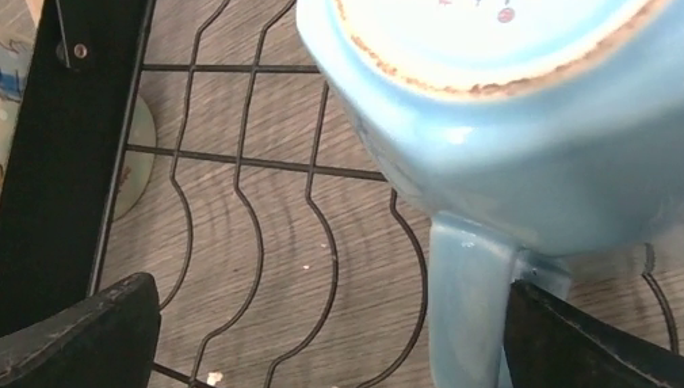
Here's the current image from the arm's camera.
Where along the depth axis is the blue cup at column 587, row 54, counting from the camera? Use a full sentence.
The blue cup at column 587, row 54 lies at roughly 75 millimeters from the camera.
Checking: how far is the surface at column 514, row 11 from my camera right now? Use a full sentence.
The image puts the surface at column 514, row 11 at a depth of 80 millimeters.
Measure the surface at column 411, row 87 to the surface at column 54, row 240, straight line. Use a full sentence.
The segment joining the surface at column 411, row 87 and the surface at column 54, row 240 has a length of 206 millimeters.
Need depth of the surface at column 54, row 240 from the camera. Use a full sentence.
From where the picture was taken, the surface at column 54, row 240 is about 242 millimeters away.
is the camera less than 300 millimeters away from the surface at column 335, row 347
yes
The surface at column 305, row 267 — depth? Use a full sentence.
The distance from the camera to the surface at column 305, row 267 is 237 millimeters.
